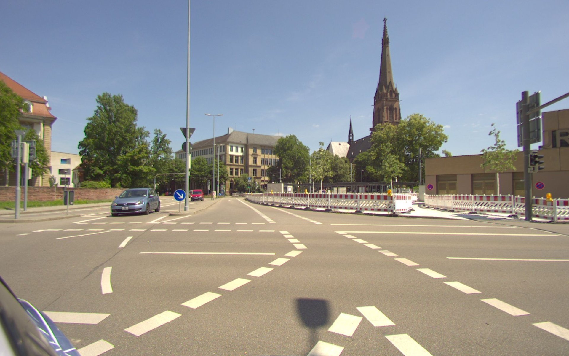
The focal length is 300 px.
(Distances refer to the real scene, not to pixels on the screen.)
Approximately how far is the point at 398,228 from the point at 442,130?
73149mm

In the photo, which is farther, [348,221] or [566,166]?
[566,166]

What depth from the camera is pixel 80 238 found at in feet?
26.3

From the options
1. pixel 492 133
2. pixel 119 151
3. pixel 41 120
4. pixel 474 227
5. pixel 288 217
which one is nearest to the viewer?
pixel 474 227

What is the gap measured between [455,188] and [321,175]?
1299 cm

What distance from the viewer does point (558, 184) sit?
75.6 ft

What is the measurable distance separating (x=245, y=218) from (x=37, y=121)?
58.7 metres

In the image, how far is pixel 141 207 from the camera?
1577cm

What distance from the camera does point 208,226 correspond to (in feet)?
34.9

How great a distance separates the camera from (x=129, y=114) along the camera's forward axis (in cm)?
6872

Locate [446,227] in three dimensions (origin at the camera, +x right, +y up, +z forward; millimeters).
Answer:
(5839, -1732, 10370)

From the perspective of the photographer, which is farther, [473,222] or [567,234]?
[473,222]

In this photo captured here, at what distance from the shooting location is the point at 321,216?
1531cm

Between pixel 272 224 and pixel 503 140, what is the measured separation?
18.0 meters

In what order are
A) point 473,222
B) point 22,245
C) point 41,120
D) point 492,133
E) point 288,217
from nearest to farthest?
point 22,245 < point 473,222 < point 288,217 < point 492,133 < point 41,120

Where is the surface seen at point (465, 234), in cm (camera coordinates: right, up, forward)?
(547, -166, 873)

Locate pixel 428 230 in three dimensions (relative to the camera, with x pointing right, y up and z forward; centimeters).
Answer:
(482, -169, 962)

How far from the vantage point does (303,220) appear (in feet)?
41.7

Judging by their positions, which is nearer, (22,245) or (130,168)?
(22,245)

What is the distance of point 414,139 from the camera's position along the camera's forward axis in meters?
75.4

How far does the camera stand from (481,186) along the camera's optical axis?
88.5ft

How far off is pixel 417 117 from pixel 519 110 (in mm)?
62458

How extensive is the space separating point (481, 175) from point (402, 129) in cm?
5018
